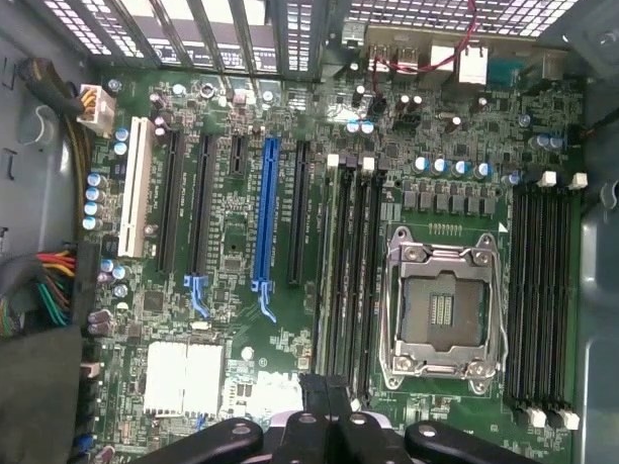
how far away is point column 48, row 418 from the camera in this shot
(in inches)
7.6

how far away is the empty socket at pixel column 443, row 307 from the camera in this shot
(in inches)
10.0

how far away is the ram at pixel column 329, row 277 from the camera in this shot
(in inches)
9.9

